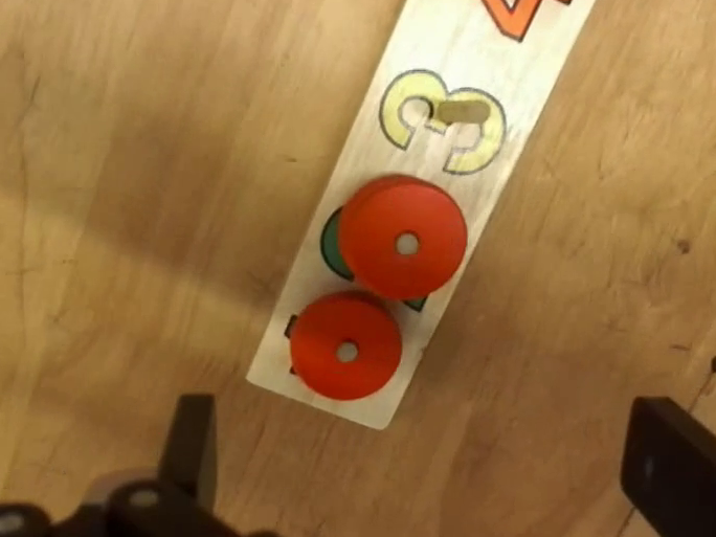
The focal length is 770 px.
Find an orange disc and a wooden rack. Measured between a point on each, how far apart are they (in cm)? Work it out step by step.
Orange disc: at (322, 371), depth ≈ 25.2 cm
Wooden rack: at (275, 368), depth ≈ 26.8 cm
Gap across the image ≈ 1.6 cm
Depth gap = 26.8 − 25.2 = 1.6 cm
Total distance = √(gap across the image² + depth gap²) = √(1.6² + 1.6²) = 2.3 cm
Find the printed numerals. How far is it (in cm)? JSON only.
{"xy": [512, 22], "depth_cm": 23.4}
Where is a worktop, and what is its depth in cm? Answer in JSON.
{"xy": [485, 502], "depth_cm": 29.2}
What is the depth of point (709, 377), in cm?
28.0
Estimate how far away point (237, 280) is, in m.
0.27
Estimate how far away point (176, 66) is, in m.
0.25
